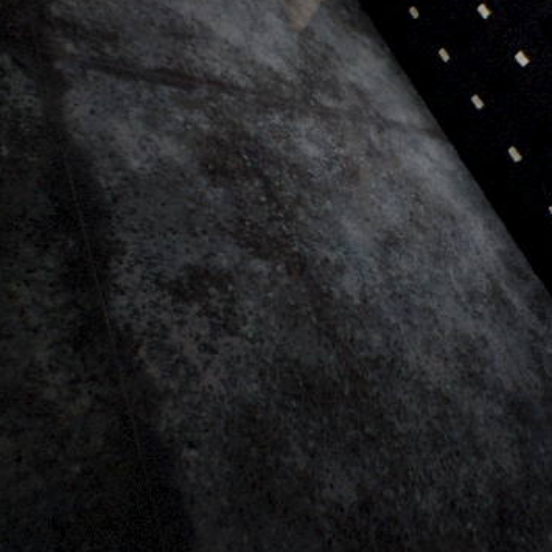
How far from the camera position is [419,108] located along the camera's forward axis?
9.44 ft

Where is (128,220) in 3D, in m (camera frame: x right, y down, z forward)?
(-0.39, -0.15, 1.38)

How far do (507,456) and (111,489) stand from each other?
1276 mm

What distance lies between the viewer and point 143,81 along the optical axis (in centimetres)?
171

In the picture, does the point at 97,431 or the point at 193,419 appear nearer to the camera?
the point at 97,431

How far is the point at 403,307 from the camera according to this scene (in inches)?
70.4

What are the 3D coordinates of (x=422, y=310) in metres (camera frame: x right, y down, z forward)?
(0.55, 0.13, 1.83)

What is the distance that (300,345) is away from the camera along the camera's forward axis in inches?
57.2

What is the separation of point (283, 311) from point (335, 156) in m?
0.89

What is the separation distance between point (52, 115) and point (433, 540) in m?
1.55

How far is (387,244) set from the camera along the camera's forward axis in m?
1.95

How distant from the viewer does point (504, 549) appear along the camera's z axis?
1435 mm

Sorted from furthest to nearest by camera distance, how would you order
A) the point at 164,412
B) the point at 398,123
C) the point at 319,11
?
the point at 319,11 > the point at 398,123 > the point at 164,412

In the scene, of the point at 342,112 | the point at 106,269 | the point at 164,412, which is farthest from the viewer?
the point at 342,112

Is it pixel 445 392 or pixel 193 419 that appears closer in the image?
pixel 193 419

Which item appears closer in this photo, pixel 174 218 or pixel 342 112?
pixel 174 218

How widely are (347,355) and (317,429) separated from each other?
27 cm

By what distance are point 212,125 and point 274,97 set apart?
44 centimetres

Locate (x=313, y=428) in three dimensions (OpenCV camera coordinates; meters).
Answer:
(0.10, 0.40, 1.33)

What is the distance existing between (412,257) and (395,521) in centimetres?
102

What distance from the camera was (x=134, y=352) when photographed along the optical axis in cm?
120

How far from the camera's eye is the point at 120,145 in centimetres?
151

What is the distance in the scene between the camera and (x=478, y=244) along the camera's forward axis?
7.68 ft
